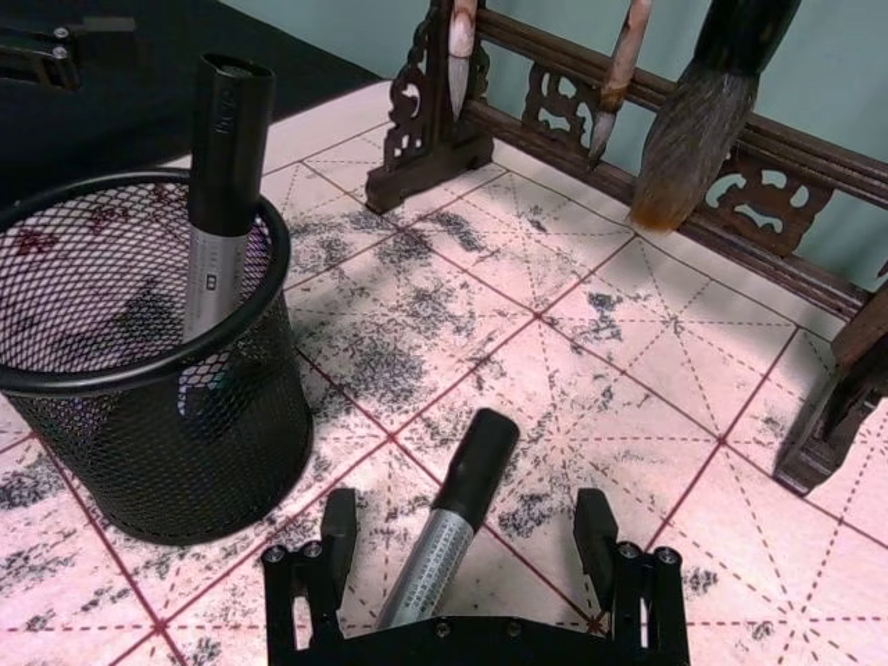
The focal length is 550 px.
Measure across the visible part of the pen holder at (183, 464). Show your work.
Physical span: about 12.1 cm
Edge pixels: (128, 173), (172, 542)
Span in pixels = sqrt((172 - 128)^2 + (542 - 173)^2) = 372 px
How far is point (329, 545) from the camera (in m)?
0.139
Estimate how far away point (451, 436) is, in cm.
21.7
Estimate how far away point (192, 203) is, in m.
0.146
